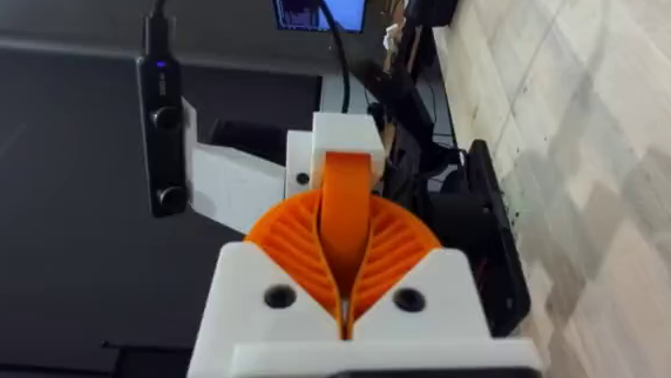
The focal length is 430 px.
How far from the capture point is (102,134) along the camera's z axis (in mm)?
3118

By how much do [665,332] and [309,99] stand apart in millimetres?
3584

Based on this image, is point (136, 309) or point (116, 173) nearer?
point (136, 309)

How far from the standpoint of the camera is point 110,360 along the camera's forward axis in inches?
81.83

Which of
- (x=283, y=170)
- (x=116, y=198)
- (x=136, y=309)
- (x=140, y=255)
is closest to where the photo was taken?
(x=283, y=170)

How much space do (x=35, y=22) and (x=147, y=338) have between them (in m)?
2.99

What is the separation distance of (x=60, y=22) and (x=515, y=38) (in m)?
4.17

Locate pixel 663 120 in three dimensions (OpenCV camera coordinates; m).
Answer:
(0.176, -0.037, 0.231)

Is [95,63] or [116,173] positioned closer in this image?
[116,173]

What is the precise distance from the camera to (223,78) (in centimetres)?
376.1

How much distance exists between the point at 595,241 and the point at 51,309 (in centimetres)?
261.5

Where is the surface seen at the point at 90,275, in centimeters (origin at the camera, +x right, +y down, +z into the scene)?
(-135.4, 47.8, 237.3)

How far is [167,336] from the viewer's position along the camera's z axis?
2.18 meters

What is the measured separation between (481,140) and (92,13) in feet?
12.89

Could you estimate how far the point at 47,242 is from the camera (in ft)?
8.15

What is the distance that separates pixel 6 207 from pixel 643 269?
323.4 centimetres

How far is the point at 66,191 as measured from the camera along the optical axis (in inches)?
107.74

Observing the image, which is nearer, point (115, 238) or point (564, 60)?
point (564, 60)

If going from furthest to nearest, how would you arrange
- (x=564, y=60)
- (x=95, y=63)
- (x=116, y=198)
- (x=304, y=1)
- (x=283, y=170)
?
(x=95, y=63) > (x=116, y=198) > (x=304, y=1) > (x=564, y=60) > (x=283, y=170)

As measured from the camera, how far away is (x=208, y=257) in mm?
2527

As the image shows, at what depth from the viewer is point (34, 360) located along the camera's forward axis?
204.8cm

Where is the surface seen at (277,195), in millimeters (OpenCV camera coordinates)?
(-39, 4, 291)

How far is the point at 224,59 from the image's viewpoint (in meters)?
3.85
